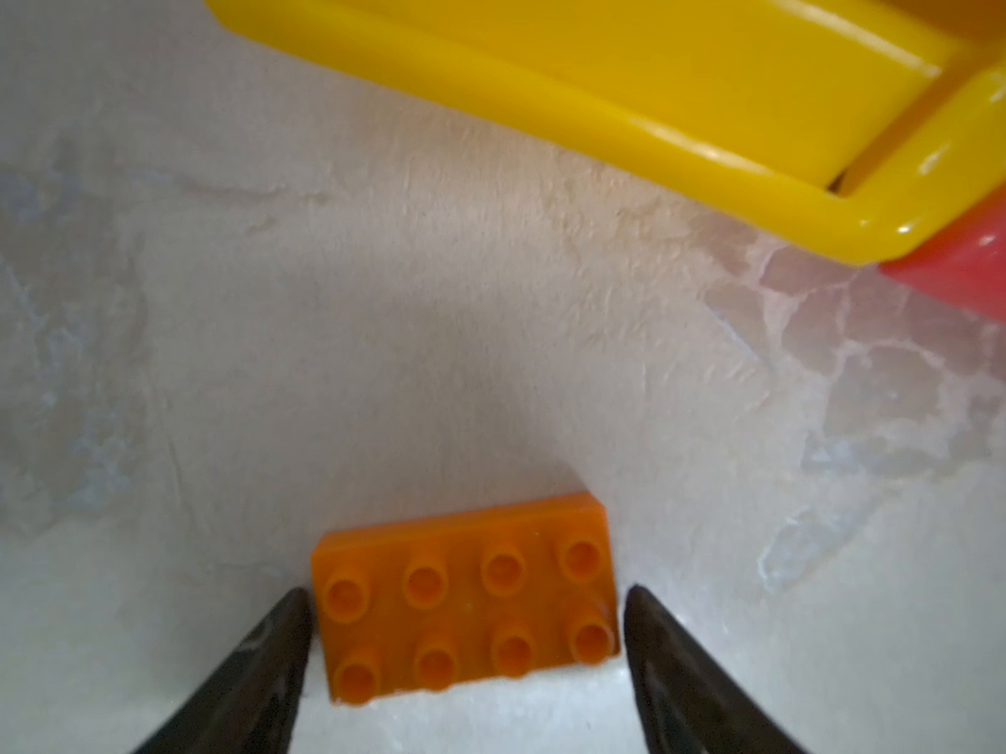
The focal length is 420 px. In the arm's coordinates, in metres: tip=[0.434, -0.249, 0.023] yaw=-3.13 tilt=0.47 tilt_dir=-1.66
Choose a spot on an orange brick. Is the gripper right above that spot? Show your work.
Orange brick: pixel (471, 595)
Where the gripper would land: (463, 607)
Offset right in the picture ≈ 0.002 m
Offset up in the picture ≈ 0.005 m
Picture right, in the arm's axes = (cos(yaw), sin(yaw)) = (cos(-3.13), sin(-3.13)) = (-1.000, -0.012)
Picture up, in the arm's axes = (-sin(yaw), cos(yaw)) = (0.012, -1.000)
Move = offset right * picture right + offset up * picture up = 0.002 * (-1.000, -0.012) + 0.005 * (0.012, -1.000) = (-0.002, -0.005) m
Goal = tip + move = (0.434, -0.249) + (-0.002, -0.005) = (0.432, -0.254) m
Distance to move = sqrt((-0.002)^2 + (-0.005)^2) = 0.005 m
Lined up (within 0.02 m)? 0.005 < 0.02, so yes
